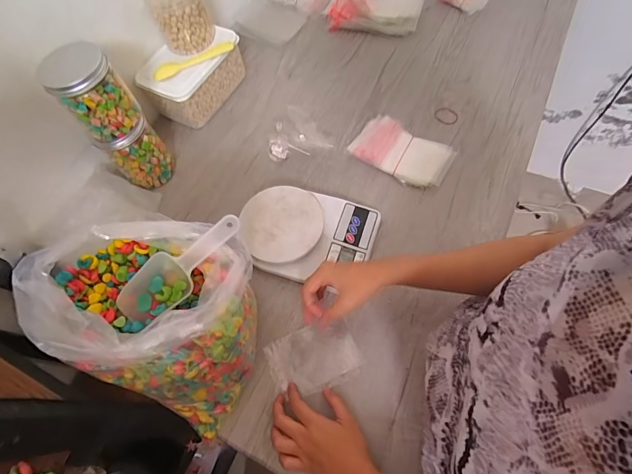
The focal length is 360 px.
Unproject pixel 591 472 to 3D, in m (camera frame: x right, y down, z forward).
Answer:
(0.135, 0.115, 0.178)

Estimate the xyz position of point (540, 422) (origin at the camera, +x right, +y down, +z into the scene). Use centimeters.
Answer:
(13.2, 10.9, 21.4)

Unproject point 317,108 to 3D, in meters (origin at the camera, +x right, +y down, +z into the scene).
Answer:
(0.002, -0.254, 0.714)

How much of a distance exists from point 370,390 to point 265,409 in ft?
0.48

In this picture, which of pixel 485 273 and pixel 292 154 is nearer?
pixel 485 273

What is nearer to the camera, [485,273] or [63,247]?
[485,273]

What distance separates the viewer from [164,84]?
2.110ft

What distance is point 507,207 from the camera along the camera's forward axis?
0.60m

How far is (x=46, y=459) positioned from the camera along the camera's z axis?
0.37 metres

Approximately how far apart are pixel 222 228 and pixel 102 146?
1.126ft

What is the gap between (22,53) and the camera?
19.38 inches

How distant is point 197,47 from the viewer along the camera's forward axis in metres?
0.68

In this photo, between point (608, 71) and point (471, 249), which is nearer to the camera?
point (471, 249)

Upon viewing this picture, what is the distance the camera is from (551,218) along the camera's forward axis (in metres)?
1.46

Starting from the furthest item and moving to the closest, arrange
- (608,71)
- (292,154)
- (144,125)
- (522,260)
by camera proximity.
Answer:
(608,71)
(292,154)
(144,125)
(522,260)

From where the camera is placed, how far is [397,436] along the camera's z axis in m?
0.47

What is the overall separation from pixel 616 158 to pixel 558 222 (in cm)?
29.3

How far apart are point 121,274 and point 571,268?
416 mm

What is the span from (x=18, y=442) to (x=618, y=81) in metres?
1.51

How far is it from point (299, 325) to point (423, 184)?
1.028 ft

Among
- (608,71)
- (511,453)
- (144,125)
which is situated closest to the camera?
(511,453)

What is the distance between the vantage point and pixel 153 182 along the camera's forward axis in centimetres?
66.4

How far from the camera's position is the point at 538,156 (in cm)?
138.3
